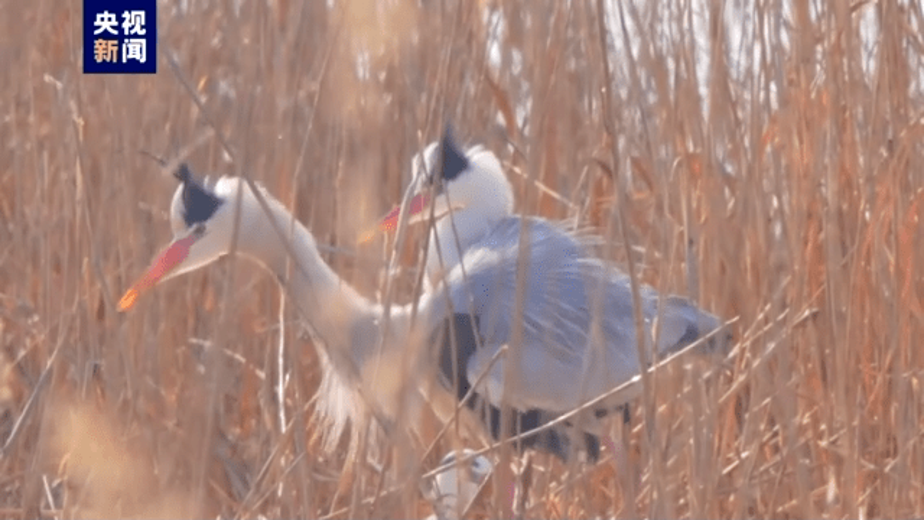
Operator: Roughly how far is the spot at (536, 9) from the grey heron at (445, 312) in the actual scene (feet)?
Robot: 1.8
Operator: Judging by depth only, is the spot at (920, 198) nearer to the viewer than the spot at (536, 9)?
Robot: Nope.
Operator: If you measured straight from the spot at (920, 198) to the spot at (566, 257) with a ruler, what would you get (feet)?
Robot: 1.5
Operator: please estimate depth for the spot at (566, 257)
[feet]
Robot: 8.8
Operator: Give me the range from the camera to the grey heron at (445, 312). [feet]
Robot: 8.3
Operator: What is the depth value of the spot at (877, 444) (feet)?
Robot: 7.7
